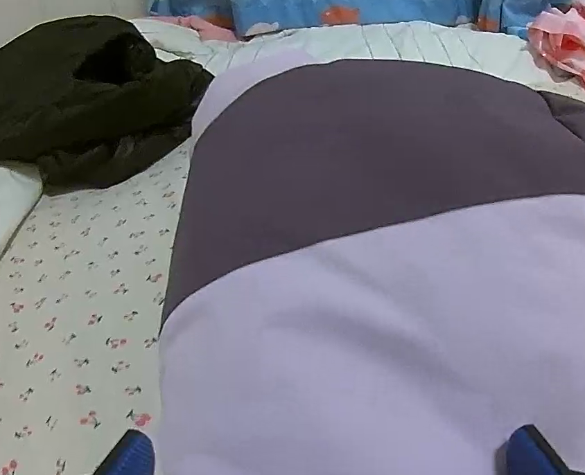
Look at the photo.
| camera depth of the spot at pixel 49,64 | 58.3cm. |
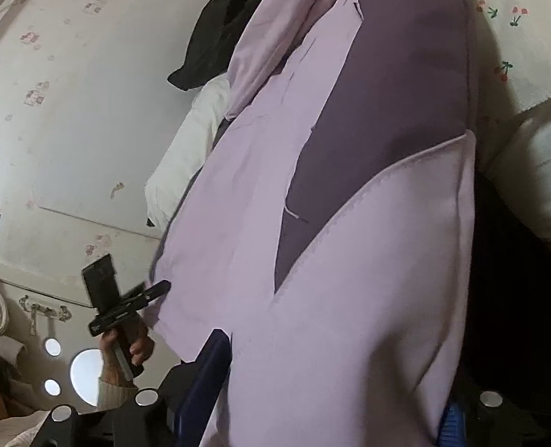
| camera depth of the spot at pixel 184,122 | 100.9cm. |
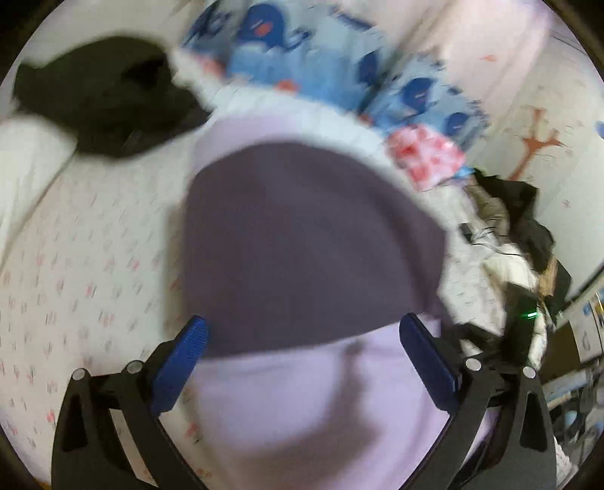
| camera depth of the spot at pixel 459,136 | 105.1cm. |
